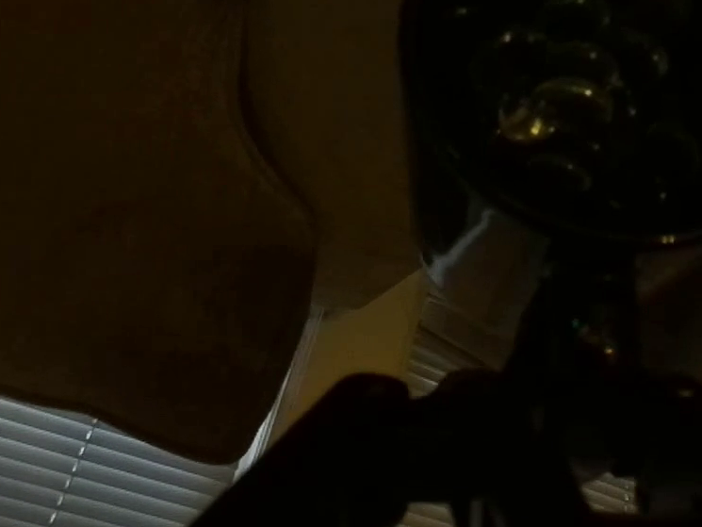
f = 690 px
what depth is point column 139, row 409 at about 56.1 centimeters
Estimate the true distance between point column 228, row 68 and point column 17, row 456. about 57.5 centimeters
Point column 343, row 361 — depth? about 101.8 centimeters
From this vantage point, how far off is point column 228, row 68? about 51.5 centimeters
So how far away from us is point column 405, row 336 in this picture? about 108.7 centimeters
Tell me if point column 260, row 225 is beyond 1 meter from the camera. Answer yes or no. no
